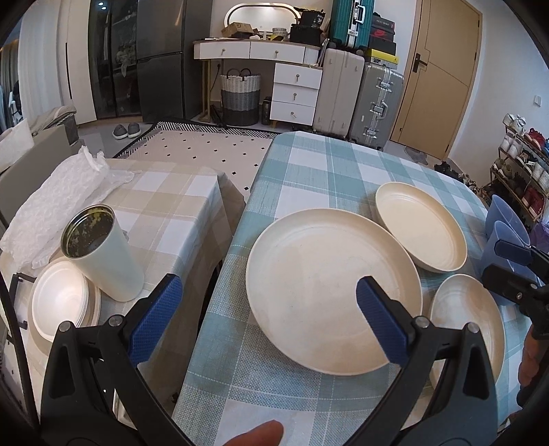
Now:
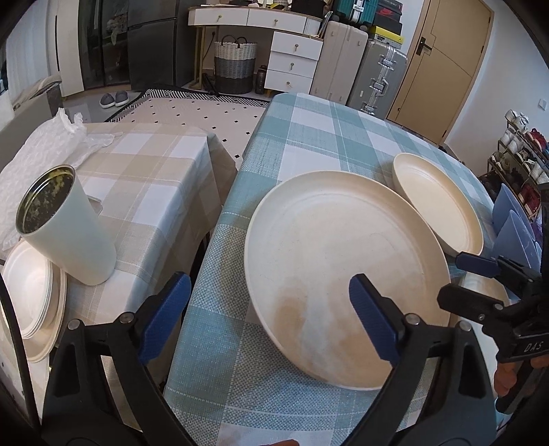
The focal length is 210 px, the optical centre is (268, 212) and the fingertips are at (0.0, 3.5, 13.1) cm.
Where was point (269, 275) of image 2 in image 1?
[265, 290]
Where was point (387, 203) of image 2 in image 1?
[365, 231]
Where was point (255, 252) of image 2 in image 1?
[254, 273]
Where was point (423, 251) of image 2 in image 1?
[398, 270]
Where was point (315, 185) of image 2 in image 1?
[304, 221]
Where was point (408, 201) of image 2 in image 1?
[386, 228]
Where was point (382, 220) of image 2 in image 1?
[361, 245]
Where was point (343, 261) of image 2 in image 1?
[326, 280]
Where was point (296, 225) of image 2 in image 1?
[287, 253]
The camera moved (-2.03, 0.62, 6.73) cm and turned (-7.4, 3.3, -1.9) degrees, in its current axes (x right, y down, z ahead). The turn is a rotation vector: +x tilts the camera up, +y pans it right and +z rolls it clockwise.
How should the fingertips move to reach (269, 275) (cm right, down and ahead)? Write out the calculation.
Match in image 1: (265, 290)
Lens distortion: small
With the camera's turn undone = (265, 290) rotated by (7.4, -3.3, 1.9) degrees = (251, 260)
Disparity in x = 251 - 269 = -18 px
Pixels from centre = 251 - 268 = -17 px
Depth = (focal length * move right - pixels from centre * move ahead) / disparity = (210 * (-2.03) - (-17) * 6.73) / (-18) = (-426.3 - (-114.41)) / (-18) = -311.89 / (-18) = 17.3 cm
Right of the camera ≈ 0.1 cm
Down from the camera ≈ 5.4 cm
From the fingertips = (right, down, depth) - fingertips = (0.1, 5.4, 17.3) - (0.0, 3.5, 13.1) = (0.1, 1.9, 4.2) cm
Would closing now pinch that exact spot? no
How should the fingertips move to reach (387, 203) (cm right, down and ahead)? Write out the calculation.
Match in image 1: (365, 231)
Lens distortion: too large to triangulate
Depth ≈ 23.2 cm
Right of the camera ≈ 14.9 cm
Down from the camera ≈ -1.1 cm
From the fingertips = (right, down, depth) - fingertips = (14.9, -1.1, 23.2) - (0.0, 3.5, 13.1) = (14.9, -4.6, 10.1) cm
Would closing now pinch that exact spot? no
